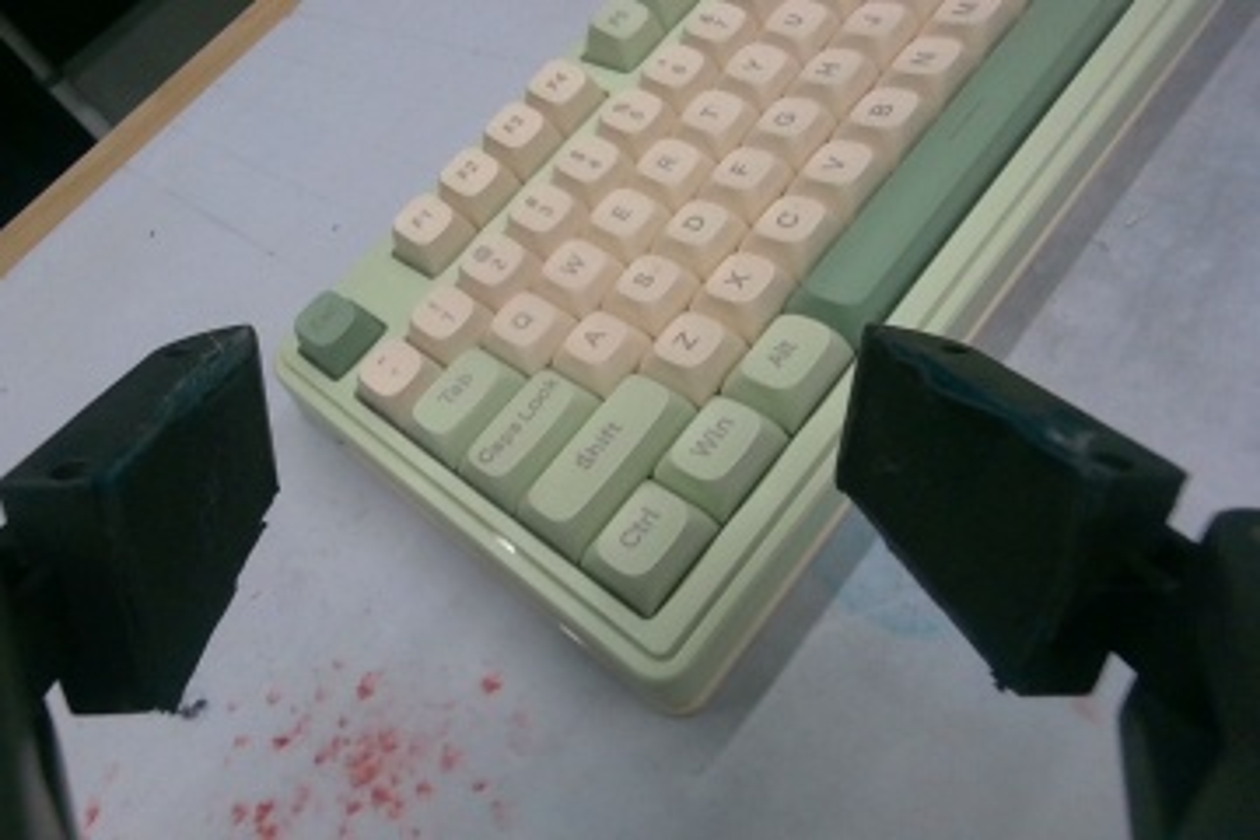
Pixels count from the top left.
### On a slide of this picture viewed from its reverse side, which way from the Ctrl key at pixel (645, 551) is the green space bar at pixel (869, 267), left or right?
left

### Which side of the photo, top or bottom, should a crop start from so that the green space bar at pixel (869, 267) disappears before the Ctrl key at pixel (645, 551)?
top

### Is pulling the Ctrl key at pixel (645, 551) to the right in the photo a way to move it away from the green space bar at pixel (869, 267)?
no

